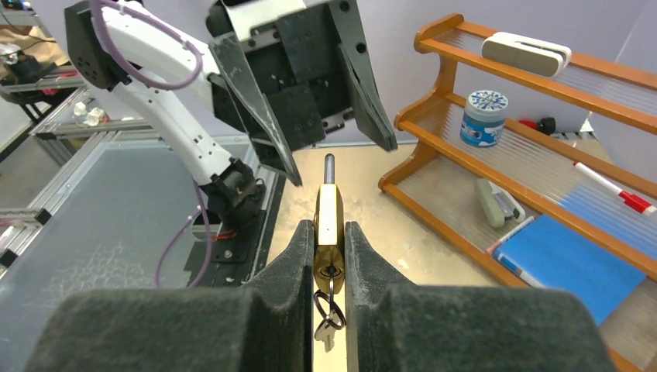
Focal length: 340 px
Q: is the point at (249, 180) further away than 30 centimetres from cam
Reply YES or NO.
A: YES
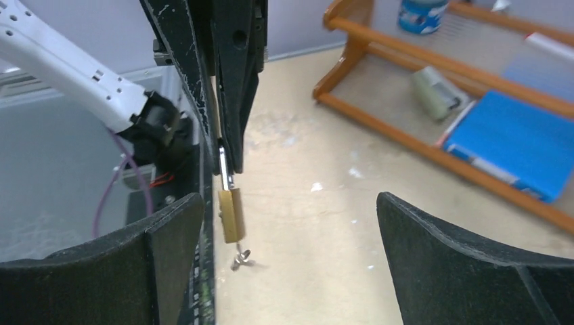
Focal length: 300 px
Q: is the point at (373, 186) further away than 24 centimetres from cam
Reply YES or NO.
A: YES
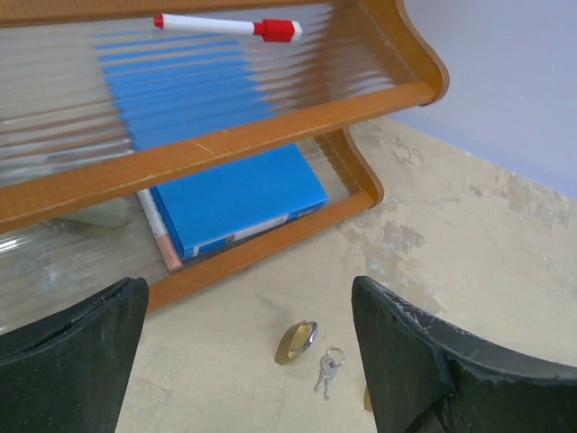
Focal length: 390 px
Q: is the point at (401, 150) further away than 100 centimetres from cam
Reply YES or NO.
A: NO
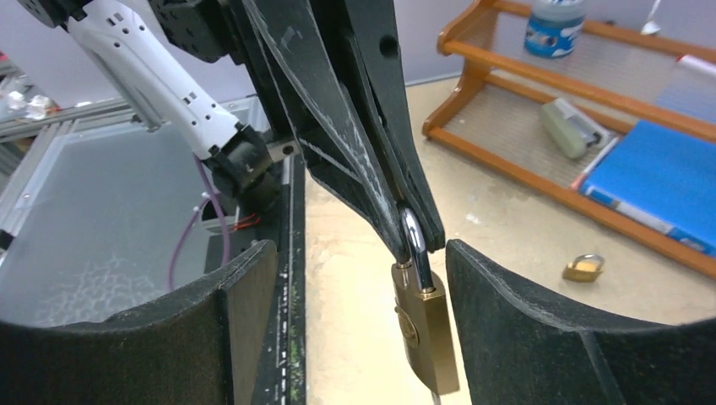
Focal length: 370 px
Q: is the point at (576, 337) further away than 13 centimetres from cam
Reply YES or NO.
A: NO
